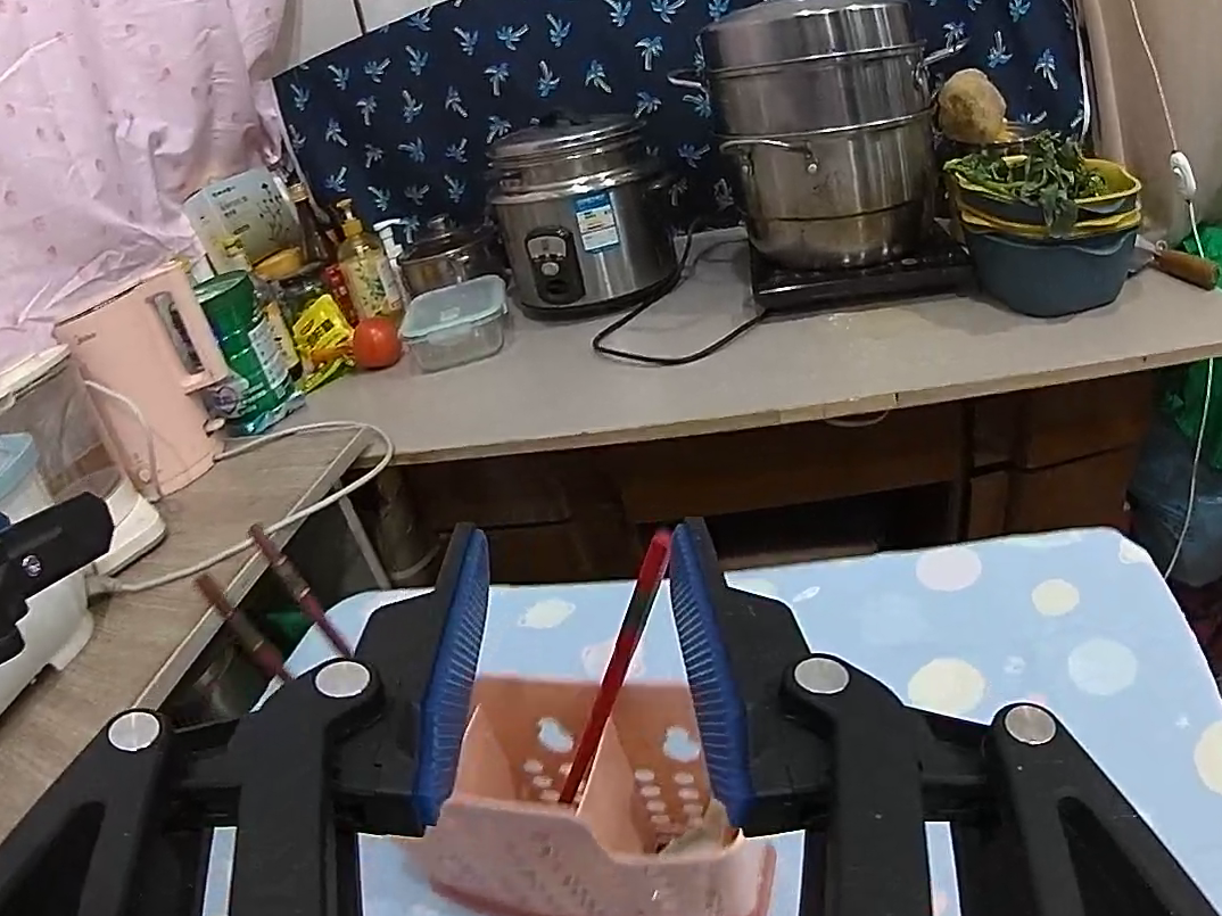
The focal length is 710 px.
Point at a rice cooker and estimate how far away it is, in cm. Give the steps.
Location: (576, 189)
Edges: (571, 122), (591, 312)
Apparent span = √((591 - 571)² + (312 - 122)²) = 191 px
True span ≈ 26.3 cm
Distance from the camera = focal length × true span / apparent span = 710 × 26.3 / 191 = 97.8 cm
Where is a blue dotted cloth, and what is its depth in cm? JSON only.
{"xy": [1070, 620], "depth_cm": 35.6}
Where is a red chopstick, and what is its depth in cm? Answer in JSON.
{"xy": [583, 769], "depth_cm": 26.6}
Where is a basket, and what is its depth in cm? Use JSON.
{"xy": [526, 857], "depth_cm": 23.9}
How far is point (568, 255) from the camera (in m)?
0.94
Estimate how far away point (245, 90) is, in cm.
109.9
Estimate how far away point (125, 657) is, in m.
0.46
